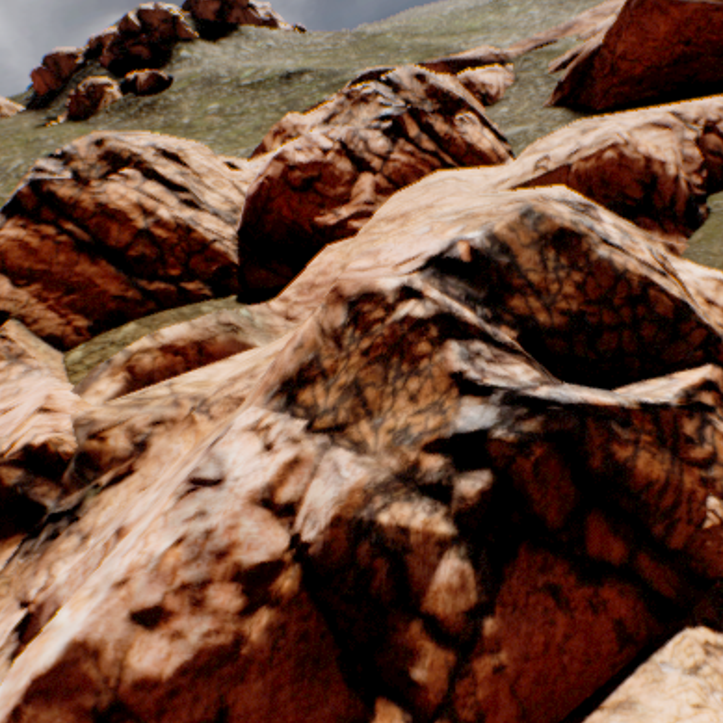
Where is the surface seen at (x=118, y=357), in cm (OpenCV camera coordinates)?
(-780, 0, 2012)

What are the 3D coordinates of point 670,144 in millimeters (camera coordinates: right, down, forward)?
(11747, -8145, 22510)

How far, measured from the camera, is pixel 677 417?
923 centimetres

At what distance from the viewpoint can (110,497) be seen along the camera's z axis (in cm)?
1471

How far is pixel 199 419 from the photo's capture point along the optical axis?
15.2 meters

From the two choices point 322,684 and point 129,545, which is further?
point 129,545

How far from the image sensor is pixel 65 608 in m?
8.17

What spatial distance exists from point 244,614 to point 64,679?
2.14 m

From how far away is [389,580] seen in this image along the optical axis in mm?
7770

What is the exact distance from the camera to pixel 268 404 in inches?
425

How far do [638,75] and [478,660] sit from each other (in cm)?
3743

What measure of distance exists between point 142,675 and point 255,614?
1491 mm

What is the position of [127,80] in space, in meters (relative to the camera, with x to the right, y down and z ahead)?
(-24.79, -29.70, 69.71)

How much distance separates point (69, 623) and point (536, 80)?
156ft

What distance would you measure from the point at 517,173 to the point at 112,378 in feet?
54.5

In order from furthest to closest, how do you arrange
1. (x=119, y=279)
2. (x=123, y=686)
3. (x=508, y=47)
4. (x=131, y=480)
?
(x=508, y=47)
(x=119, y=279)
(x=131, y=480)
(x=123, y=686)

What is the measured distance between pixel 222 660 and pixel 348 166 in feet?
83.8

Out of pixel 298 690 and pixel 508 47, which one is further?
pixel 508 47

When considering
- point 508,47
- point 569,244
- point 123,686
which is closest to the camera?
point 123,686

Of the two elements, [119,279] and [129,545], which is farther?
[119,279]

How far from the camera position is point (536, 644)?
7546mm

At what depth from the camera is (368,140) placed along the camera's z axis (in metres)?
29.9

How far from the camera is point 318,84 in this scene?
60523 mm
